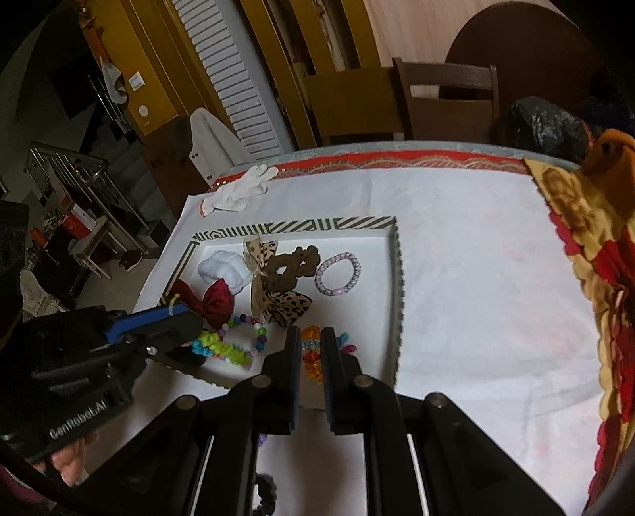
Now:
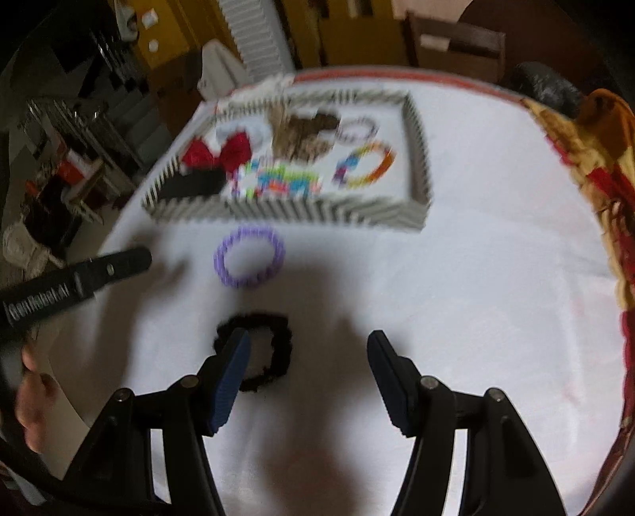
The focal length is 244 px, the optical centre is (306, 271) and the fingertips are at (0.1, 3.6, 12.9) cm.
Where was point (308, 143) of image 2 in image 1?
[285, 301]
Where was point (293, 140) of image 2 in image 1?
[271, 297]
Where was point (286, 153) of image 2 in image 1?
[264, 314]
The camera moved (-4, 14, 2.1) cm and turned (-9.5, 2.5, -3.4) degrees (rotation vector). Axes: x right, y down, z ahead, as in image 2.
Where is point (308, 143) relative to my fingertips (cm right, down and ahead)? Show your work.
Same point in image 1: (285, 301)
Lens distortion: too large to triangulate
Depth ~ 26.2 cm
Right of the camera ~ 0.2 cm
Down from the camera ~ -15.3 cm
Offset = (right, down, depth) - fingertips = (0.2, -15.3, 26.2) - (0.1, 3.6, 12.9) = (0.1, -18.9, 13.3) cm
If I closed now, would that point be between the fingertips? no
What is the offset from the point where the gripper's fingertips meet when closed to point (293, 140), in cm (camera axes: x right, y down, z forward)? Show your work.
Same point in image 1: (271, 297)
Lens distortion: too large to triangulate
Depth ~ 24.3 cm
Right of the camera ~ -1.4 cm
Down from the camera ~ -14.6 cm
Offset = (right, down, depth) - fingertips = (-1.4, -14.6, 24.3) - (0.1, 3.6, 12.9) = (-1.5, -18.2, 11.4) cm
If I closed now, would that point be between the fingertips? no
